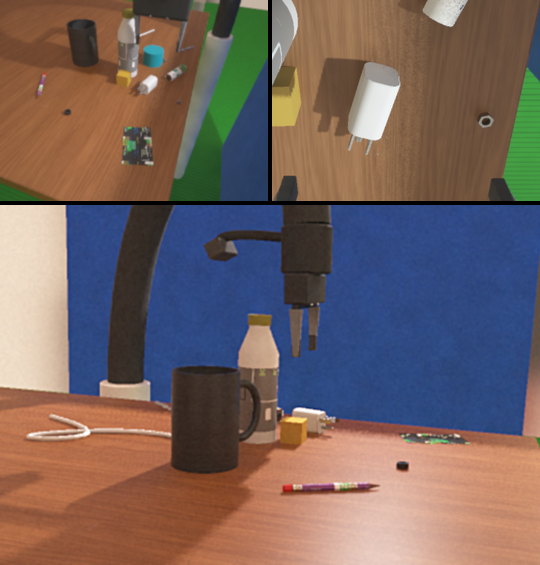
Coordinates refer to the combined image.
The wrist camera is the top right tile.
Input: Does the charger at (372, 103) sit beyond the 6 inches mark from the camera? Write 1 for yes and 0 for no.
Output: 1
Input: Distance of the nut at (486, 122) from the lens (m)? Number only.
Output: 0.288
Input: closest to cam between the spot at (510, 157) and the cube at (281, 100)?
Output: cube at (281, 100)
